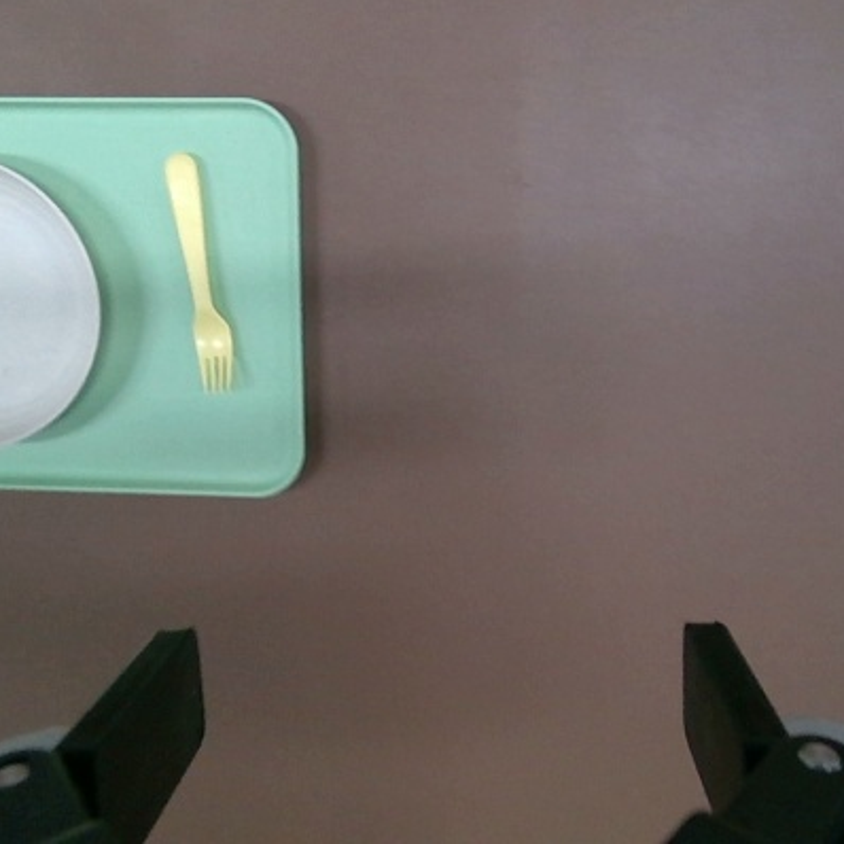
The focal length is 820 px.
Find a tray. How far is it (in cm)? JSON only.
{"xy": [141, 431], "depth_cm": 56.7}
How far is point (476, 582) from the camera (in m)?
0.575
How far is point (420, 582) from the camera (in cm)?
57.7
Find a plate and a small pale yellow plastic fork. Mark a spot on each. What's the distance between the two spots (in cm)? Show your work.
Plate: pixel (9, 302), depth: about 55.5 cm
Small pale yellow plastic fork: pixel (183, 174), depth: about 53.5 cm
Difference across the image: about 15.1 cm
Depth difference = 55.5 - 53.5 = 2.0 cm
Distance = sqrt(difference across the image^2 + depth difference^2) = sqrt(15.1^2 + 2.0^2) = 15.2 cm
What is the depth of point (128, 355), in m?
0.559
